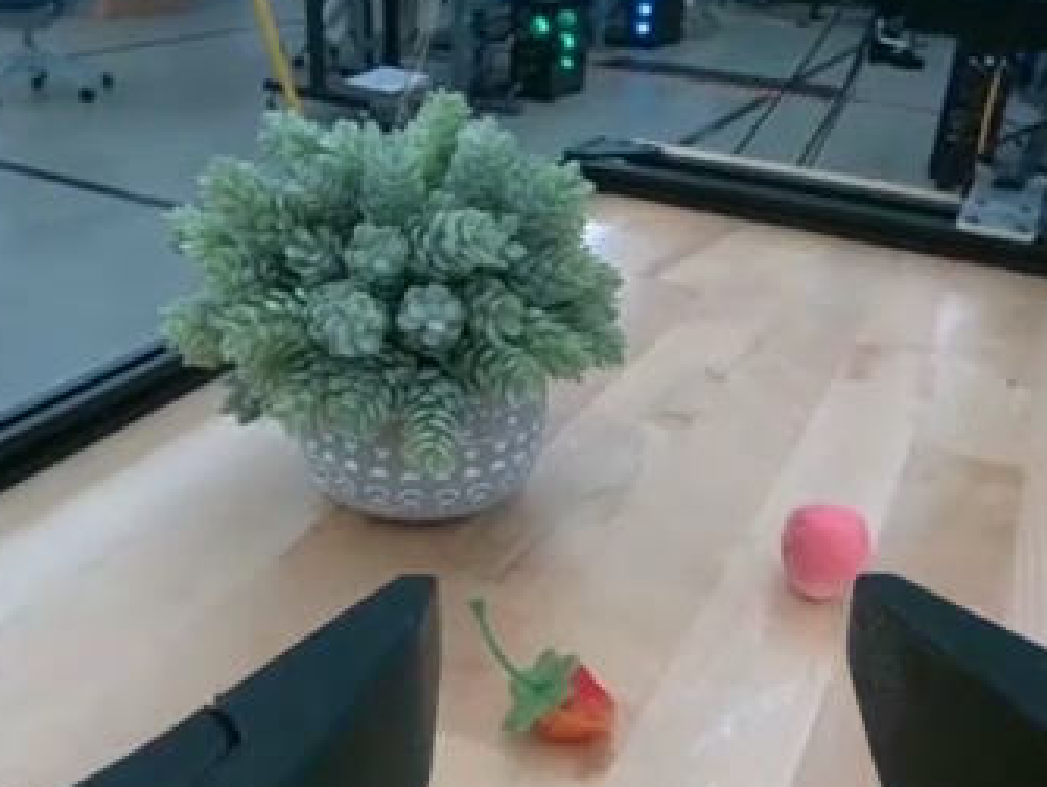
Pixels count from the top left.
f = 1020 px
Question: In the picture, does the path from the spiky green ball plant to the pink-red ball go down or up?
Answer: down

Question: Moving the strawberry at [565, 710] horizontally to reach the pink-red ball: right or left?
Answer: right

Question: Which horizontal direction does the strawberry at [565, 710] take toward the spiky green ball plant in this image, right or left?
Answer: left

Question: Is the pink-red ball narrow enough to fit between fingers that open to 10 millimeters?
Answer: No.

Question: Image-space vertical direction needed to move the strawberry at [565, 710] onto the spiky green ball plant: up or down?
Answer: up

